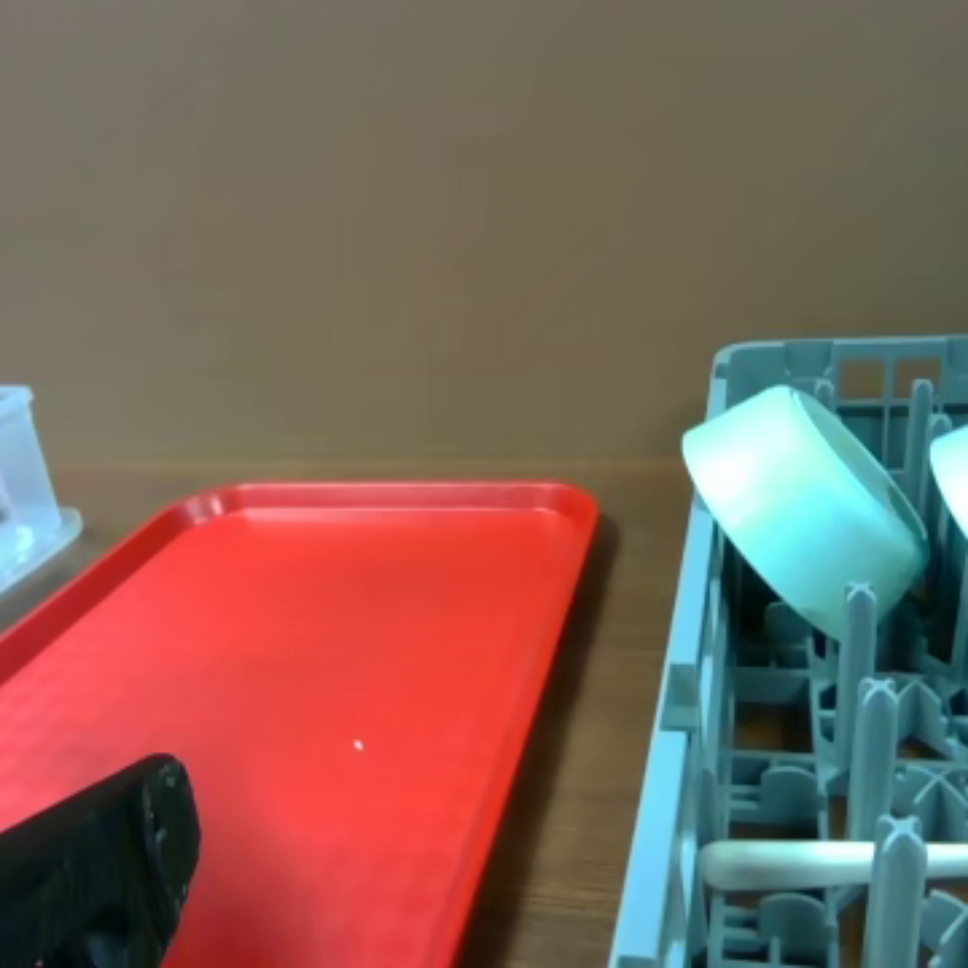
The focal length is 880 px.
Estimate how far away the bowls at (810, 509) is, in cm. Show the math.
True span ≈ 10.4 cm
Endpoints: (723, 412), (896, 604)
Span in the image = √((896 - 723)² + (604 - 412)²) = 258 px
Depth = focal length × true span / span in the image = 880 × 10.4 / 258 = 35.5 cm
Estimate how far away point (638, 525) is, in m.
0.550
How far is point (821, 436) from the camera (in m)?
0.344
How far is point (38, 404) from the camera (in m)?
0.718
